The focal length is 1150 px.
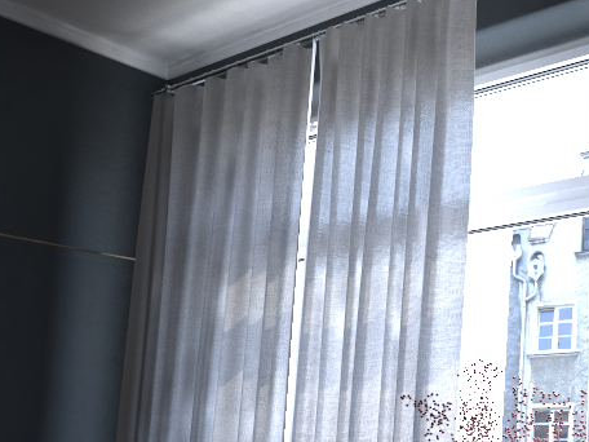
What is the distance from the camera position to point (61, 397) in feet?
14.2

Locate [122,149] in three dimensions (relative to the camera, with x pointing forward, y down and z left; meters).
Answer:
(4.68, -0.28, 0.69)

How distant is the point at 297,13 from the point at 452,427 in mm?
1805

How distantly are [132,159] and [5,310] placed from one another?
0.84 metres

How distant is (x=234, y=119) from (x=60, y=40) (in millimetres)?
861

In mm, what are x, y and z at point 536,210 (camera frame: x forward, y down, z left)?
(3492, -34, -741)

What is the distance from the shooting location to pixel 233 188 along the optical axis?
4122mm

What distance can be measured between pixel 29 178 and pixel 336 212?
1388 mm

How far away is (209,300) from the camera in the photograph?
4.01 m

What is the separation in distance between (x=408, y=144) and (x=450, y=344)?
64cm

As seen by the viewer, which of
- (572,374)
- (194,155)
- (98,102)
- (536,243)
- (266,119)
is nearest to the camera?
(572,374)

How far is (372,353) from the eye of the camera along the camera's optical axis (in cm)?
334

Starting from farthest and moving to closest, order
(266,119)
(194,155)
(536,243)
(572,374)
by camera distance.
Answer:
(194,155), (266,119), (536,243), (572,374)

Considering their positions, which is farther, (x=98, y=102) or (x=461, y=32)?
(x=98, y=102)

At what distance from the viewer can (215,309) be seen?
4.03 m

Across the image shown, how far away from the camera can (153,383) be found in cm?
423

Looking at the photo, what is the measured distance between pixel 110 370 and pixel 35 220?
0.64m

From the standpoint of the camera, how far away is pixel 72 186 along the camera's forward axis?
177 inches

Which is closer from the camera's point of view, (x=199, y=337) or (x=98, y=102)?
(x=199, y=337)

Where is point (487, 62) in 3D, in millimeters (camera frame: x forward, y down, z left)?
(3821, -518, -637)

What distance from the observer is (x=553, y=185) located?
137 inches

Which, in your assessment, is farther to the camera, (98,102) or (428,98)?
(98,102)

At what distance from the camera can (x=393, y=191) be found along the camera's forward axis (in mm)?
3466
